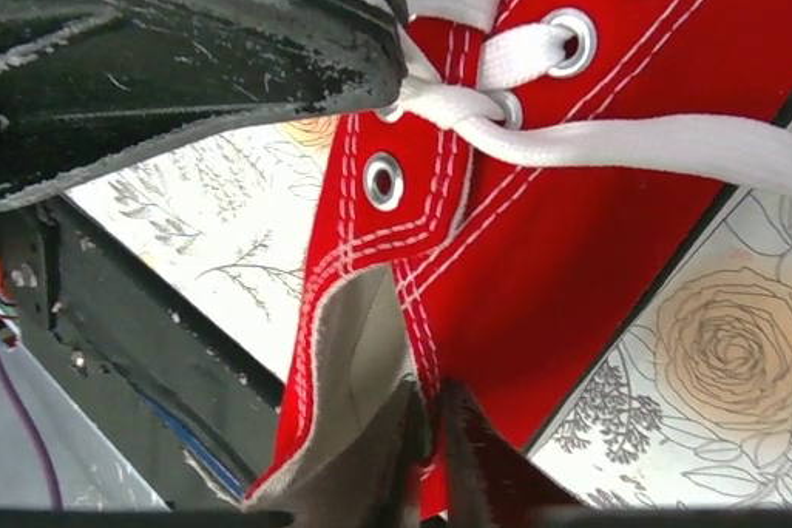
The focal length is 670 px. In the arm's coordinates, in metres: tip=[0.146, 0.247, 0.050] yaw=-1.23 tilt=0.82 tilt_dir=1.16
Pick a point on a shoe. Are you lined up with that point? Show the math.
Shoe: pixel (632, 62)
Where the gripper would land if lowered vertically: (535, 334)
Offset right in the picture ≈ 0.041 m
Offset up in the picture ≈ 0.069 m
Picture right, in the arm's axes = (cos(yaw), sin(yaw)) = (cos(-1.23), sin(-1.23)) = (0.334, -0.942)
Picture up, in the arm's axes = (-sin(yaw), cos(yaw)) = (0.942, 0.334)
Move = offset right * picture right + offset up * picture up = 0.041 * (0.334, -0.942) + 0.069 * (0.942, 0.334) = (0.079, -0.016) m
Target = tip + move = (0.146, 0.247) + (0.079, -0.016) = (0.225, 0.231) m
Distance to move = sqrt(0.079^2 + (-0.016)^2) = 0.081 m
Lined up (within 0.02 m)? 0.081 >= 0.02, so no
